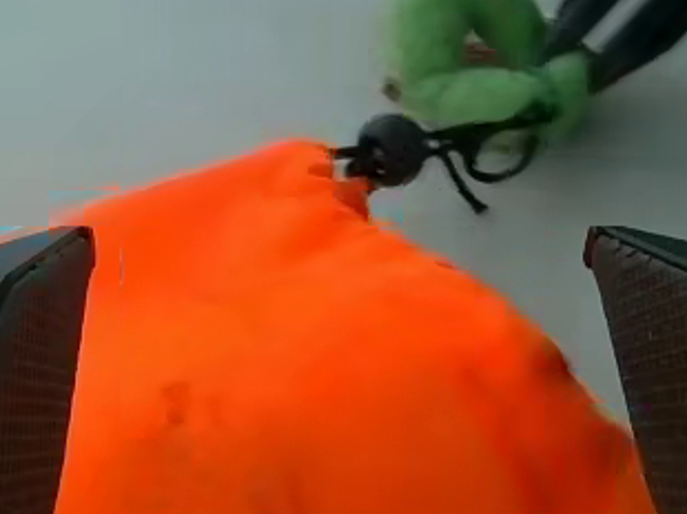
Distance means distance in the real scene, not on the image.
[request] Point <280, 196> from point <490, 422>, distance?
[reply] 0.067 metres
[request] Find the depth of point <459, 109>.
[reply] 0.227 metres
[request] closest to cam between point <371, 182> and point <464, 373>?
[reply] point <464, 373>
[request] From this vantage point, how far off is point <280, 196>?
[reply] 0.184 metres
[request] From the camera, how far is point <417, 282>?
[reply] 0.163 metres
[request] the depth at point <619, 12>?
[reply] 0.260 metres
